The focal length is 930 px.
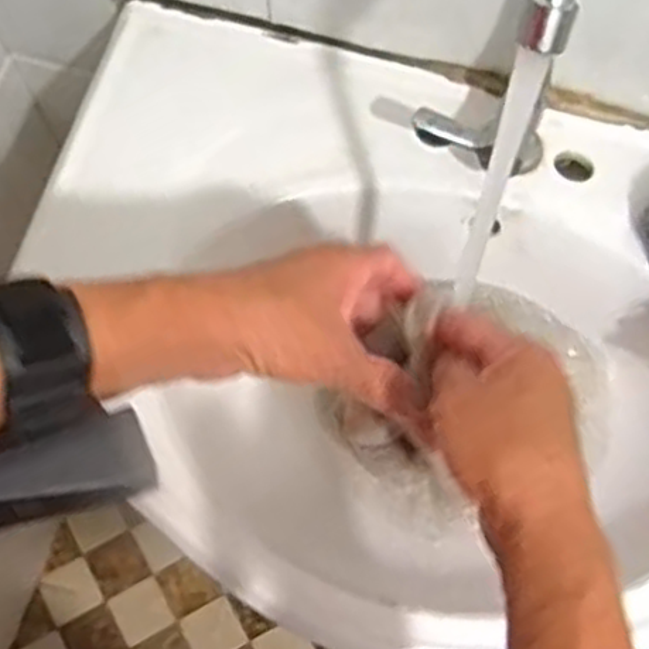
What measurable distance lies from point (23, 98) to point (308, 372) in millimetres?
594

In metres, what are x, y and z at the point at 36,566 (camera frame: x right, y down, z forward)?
(-0.393, 0.330, 1.267)

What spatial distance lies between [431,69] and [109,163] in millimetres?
242

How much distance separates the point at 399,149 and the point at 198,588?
31.55 inches

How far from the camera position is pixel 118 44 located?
2.352 feet

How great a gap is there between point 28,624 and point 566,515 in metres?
1.091

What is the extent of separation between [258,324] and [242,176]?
0.271 metres

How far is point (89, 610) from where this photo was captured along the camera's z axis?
1266 mm

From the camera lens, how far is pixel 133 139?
2.219 feet

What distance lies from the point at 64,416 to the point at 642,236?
420mm

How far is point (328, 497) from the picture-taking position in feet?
2.167

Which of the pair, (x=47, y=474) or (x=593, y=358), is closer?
(x=47, y=474)

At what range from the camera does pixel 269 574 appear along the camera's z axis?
0.542 meters

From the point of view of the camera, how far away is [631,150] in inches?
26.61

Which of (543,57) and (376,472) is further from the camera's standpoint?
(376,472)

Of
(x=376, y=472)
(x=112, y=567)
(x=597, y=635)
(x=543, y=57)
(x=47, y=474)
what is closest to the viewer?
(x=597, y=635)

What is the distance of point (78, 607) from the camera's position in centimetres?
126.7

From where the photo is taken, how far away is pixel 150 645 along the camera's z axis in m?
1.251

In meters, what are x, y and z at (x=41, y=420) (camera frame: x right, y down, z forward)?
(-0.110, 0.038, 0.367)

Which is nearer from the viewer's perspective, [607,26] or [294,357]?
[294,357]

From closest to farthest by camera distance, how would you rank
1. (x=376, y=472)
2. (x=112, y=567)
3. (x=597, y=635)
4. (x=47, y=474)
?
(x=597, y=635) → (x=47, y=474) → (x=376, y=472) → (x=112, y=567)

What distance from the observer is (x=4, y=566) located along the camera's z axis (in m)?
1.230

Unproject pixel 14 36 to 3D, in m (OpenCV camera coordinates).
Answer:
(-0.269, -0.249, 0.847)
